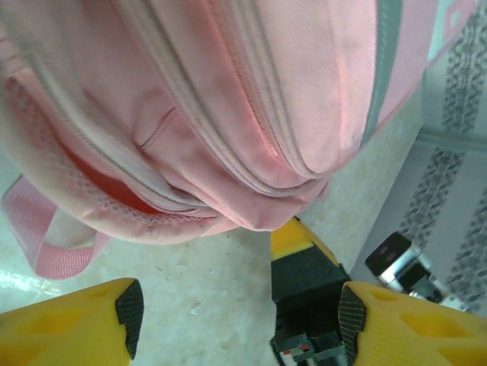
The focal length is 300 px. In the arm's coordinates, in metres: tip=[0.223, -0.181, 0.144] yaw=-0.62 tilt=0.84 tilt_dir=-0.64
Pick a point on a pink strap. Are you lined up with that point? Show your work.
Pink strap: pixel (29, 211)
Where the gripper would land if lowered straight down: (121, 211)
Offset right in the image ≈ -0.025 m
Offset up in the image ≈ -0.015 m
Image right, in the arm's axes = (cos(yaw), sin(yaw)) = (cos(-0.62), sin(-0.62)) = (0.814, -0.581)
Image up, in the arm's axes = (-sin(yaw), cos(yaw)) = (0.581, 0.814)
Move = offset right * image right + offset up * image up = -0.025 * (0.814, -0.581) + (-0.015) * (0.581, 0.814) = (-0.029, 0.002) m
New position = tip + move = (0.223, -0.181) + (-0.029, 0.002) = (0.194, -0.179) m
Distance to move = sqrt((-0.029)^2 + 0.002^2) = 0.029 m
Lined up (within 0.02 m)? 0.029 >= 0.02, so no
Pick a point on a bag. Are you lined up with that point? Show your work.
Bag: pixel (170, 122)
Where the gripper would land if lowered straight down: (121, 211)
Offset right in the image ≈ 0.030 m
Offset up in the image ≈ 0.036 m
Image right, in the arm's axes = (cos(yaw), sin(yaw)) = (cos(-0.62), sin(-0.62)) = (0.814, -0.581)
Image up, in the arm's axes = (-sin(yaw), cos(yaw)) = (0.581, 0.814)
Move = offset right * image right + offset up * image up = 0.030 * (0.814, -0.581) + 0.036 * (0.581, 0.814) = (0.045, 0.012) m
New position = tip + move = (0.223, -0.181) + (0.045, 0.012) = (0.268, -0.169) m
Distance to move = sqrt(0.045^2 + 0.012^2) = 0.047 m
Lined up (within 0.02 m)? 0.047 >= 0.02, so no
